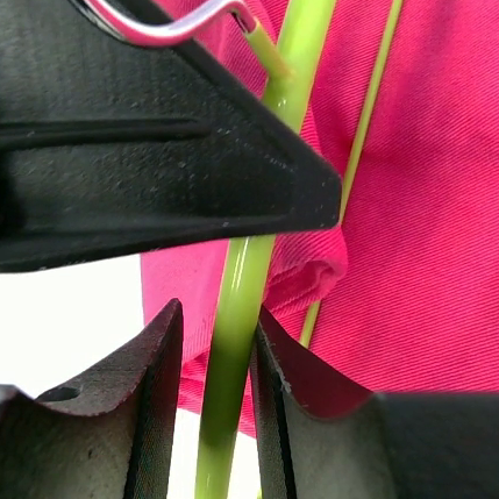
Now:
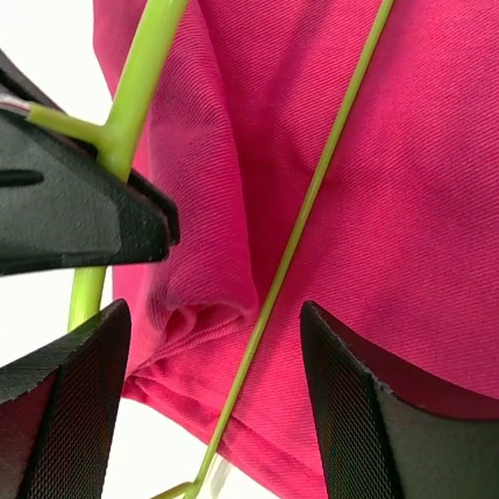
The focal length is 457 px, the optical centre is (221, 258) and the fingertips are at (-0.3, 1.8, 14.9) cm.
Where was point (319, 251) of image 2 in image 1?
[376, 228]
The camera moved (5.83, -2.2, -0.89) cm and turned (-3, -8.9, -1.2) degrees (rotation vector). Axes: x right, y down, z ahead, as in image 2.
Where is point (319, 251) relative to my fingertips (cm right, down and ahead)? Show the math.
Same point in image 1: (376, 228)
Lens distortion: small
Corrected for the turn = (376, 228) rotated by (3, 8.9, 1.2) degrees = (462, 205)
Parallax in x = 462 − 319 = 143 px
Pixels from centre = 462 − 221 = 241 px
Depth = (focal length × move right − pixels from centre × move ahead) / parallax = (457 × 5.83 − 241 × (-0.89)) / 143 = (2664.31 − (-214.49)) / 143 = 2878.8 / 143 = 20.1 cm
Right of the camera = (x − centre x) × depth / focal length = (319 − 221) × 20.1 / 457 = 4.3 cm
Down from the camera = (y − centre y) × depth / focal length = (251 − 258) × 20.1 / 457 = -0.3 cm
Offset = (right, down, depth) − fingertips = (4.3, -0.3, 20.1) − (-0.3, 1.8, 14.9) = (4.6, -2.1, 5.2) cm
Between the fingers? no
